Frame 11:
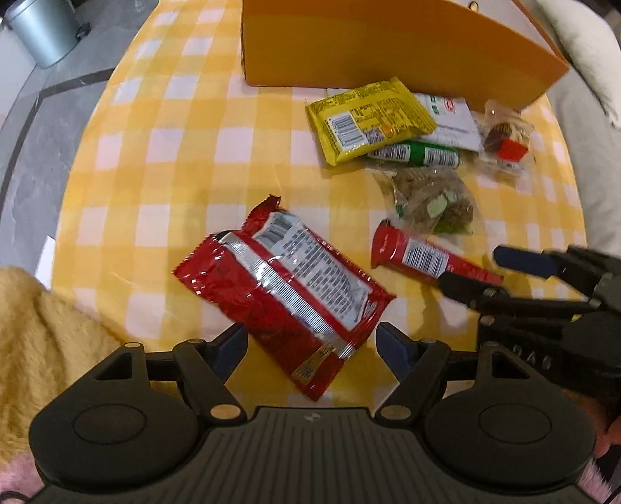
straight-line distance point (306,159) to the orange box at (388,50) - 11.0 centimeters
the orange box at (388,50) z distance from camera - 17.3 centimeters
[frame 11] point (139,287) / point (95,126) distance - 15.8 centimeters
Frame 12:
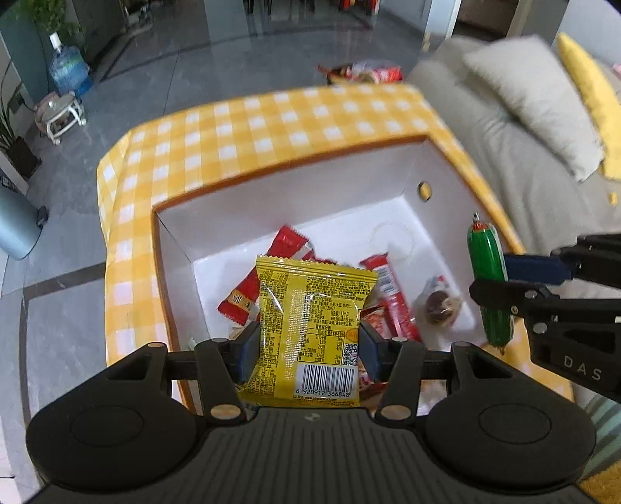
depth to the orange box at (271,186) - 26.7 centimeters
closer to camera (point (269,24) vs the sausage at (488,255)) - The sausage at (488,255)
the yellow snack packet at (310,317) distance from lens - 14.5 centimeters
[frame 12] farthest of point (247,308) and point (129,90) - Point (129,90)
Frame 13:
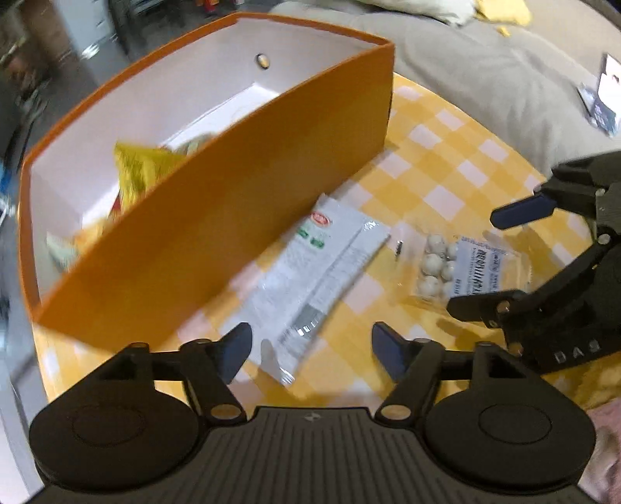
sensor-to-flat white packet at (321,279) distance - 19.6 centimeters
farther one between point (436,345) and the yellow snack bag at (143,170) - The yellow snack bag at (143,170)
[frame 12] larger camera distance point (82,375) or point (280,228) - Point (82,375)
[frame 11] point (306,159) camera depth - 20.7 centimeters
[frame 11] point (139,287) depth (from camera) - 17.7 centimeters
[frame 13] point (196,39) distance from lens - 23.2 centimeters
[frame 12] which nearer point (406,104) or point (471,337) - Point (471,337)
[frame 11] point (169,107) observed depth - 19.6 centimeters
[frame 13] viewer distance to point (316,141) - 18.1 centimeters
